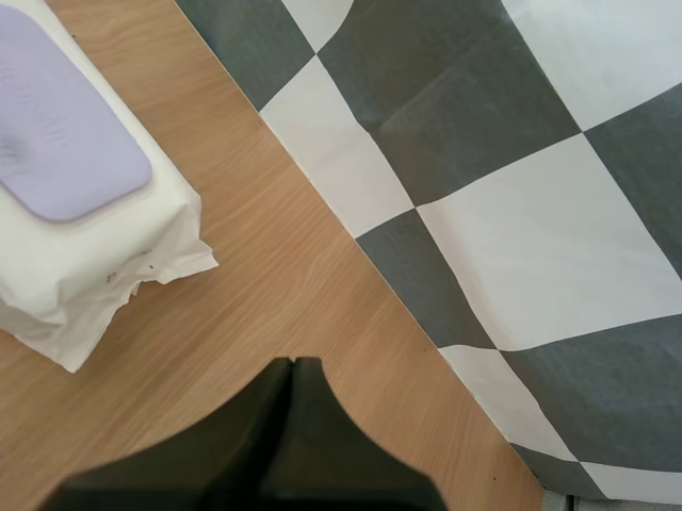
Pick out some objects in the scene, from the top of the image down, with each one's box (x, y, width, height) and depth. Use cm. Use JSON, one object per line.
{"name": "checkered paper sheet", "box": [178, 0, 504, 504], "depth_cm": 27.9}
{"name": "white wet wipes pack", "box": [0, 0, 217, 372], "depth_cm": 20.5}

